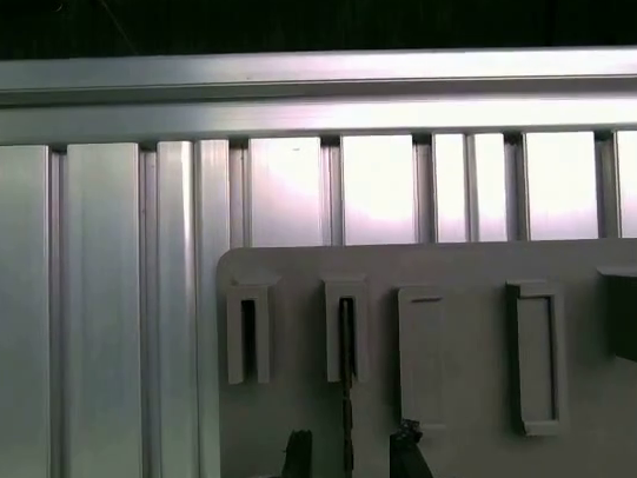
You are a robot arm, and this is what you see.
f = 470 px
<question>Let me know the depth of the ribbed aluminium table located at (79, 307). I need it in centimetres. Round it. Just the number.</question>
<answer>20</answer>
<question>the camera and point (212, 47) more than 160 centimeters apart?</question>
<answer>Nope.</answer>
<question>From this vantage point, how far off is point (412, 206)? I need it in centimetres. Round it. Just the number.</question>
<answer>20</answer>
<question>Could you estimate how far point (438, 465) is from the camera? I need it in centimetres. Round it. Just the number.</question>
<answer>19</answer>
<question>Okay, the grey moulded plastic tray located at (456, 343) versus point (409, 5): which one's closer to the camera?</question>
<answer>grey moulded plastic tray located at (456, 343)</answer>
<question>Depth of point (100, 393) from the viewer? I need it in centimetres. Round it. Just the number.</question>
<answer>19</answer>
